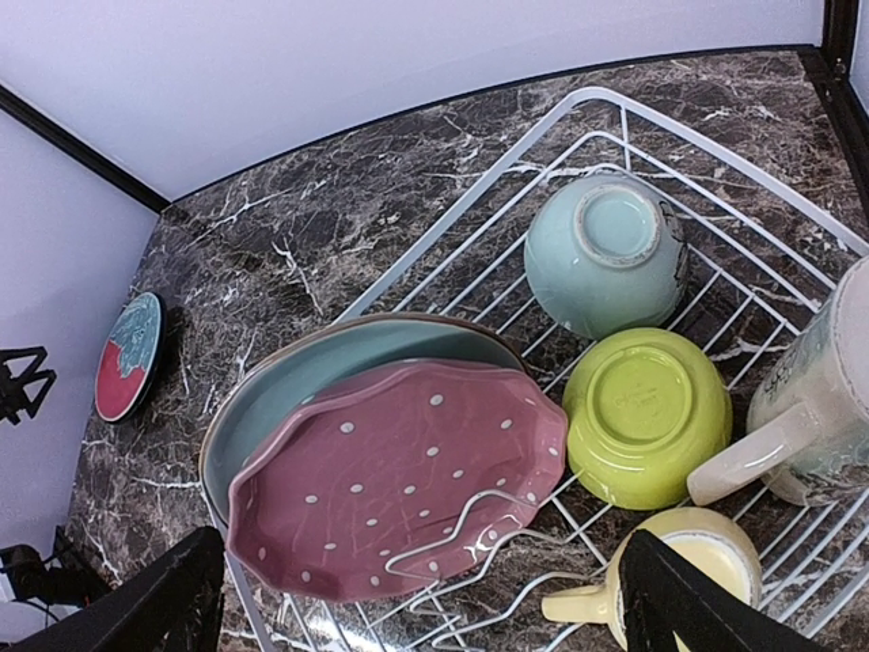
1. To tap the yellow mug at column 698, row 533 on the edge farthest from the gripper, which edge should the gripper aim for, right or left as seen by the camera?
Right.
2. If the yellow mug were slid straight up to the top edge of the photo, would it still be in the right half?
Yes.
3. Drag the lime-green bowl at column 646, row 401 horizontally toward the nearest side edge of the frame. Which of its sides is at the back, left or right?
Left.
